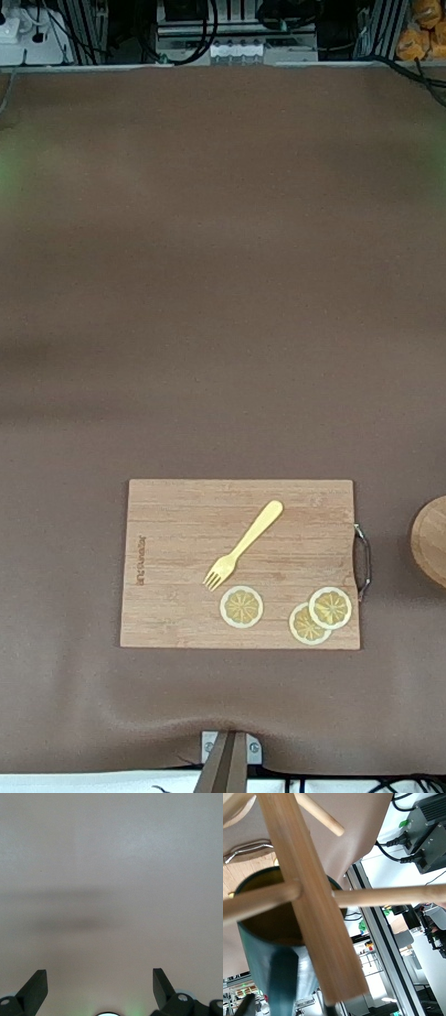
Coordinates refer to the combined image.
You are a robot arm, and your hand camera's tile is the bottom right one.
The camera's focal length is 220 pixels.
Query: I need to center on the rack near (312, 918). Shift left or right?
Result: right
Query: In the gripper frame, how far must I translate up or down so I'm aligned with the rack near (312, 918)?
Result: 7.3 centimetres up
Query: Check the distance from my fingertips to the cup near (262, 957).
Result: about 5.9 centimetres
